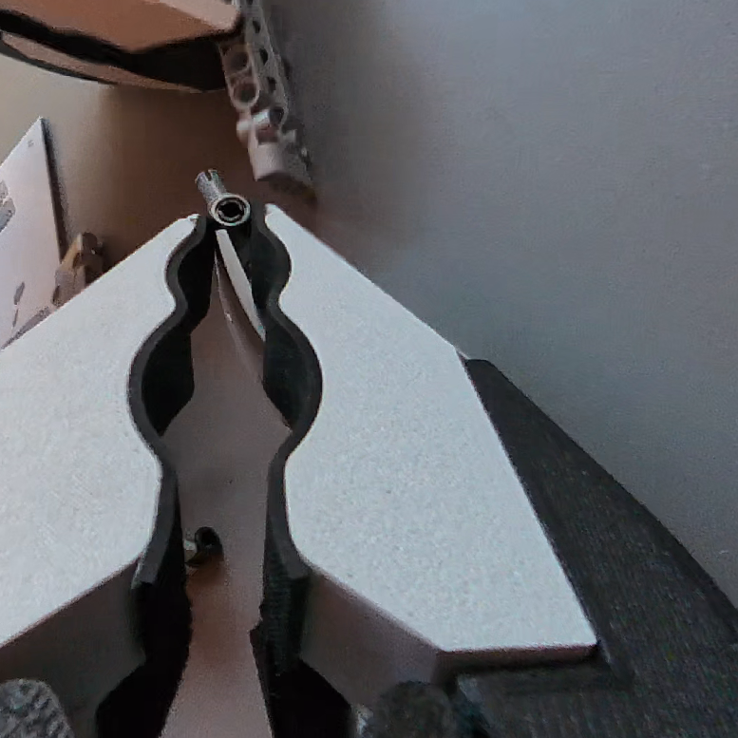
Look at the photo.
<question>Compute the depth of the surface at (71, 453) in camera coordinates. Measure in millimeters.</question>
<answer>Around 80 mm.</answer>
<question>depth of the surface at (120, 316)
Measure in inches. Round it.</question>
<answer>Around 4 in.</answer>
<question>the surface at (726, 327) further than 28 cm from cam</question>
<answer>No.</answer>
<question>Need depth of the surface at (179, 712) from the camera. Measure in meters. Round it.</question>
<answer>Around 0.20 m.</answer>
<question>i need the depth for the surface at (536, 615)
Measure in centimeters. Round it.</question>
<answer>Around 7 cm.</answer>
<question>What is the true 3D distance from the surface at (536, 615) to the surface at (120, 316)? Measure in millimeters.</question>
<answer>Around 62 mm.</answer>
